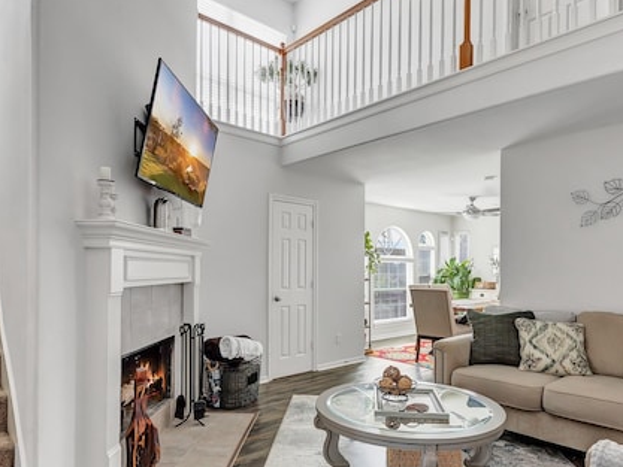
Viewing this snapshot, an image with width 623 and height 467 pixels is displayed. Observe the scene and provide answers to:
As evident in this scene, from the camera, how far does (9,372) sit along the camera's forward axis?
2.03 m

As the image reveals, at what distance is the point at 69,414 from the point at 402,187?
16.4ft

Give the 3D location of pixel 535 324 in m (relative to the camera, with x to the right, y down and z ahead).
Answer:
(1.76, 0.72, 3.39)

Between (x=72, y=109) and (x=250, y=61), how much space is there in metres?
3.30

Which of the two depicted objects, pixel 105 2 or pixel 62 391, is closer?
pixel 62 391

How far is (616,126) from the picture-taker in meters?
3.57

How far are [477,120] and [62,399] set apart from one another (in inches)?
128

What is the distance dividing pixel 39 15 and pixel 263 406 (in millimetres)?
3163

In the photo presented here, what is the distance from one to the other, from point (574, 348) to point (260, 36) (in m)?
5.28

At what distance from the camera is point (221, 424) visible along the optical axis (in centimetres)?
324

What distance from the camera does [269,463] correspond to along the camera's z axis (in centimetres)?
263

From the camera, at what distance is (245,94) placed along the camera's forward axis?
494cm

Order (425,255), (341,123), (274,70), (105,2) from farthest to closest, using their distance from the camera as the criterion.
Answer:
(425,255) > (274,70) > (341,123) > (105,2)

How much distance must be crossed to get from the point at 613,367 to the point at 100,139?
3714 mm

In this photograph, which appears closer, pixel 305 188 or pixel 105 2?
pixel 105 2

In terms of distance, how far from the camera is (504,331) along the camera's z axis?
3.47m

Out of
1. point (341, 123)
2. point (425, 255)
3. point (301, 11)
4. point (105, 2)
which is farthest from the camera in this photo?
point (425, 255)

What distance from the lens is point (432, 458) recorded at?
1.97m

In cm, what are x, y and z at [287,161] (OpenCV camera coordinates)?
(-26, -78, 483)

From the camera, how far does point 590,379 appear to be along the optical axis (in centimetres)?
293

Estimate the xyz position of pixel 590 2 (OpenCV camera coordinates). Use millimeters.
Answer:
(1727, -1423, 2798)

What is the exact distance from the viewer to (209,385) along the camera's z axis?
3749 mm

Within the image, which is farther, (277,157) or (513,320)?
(277,157)
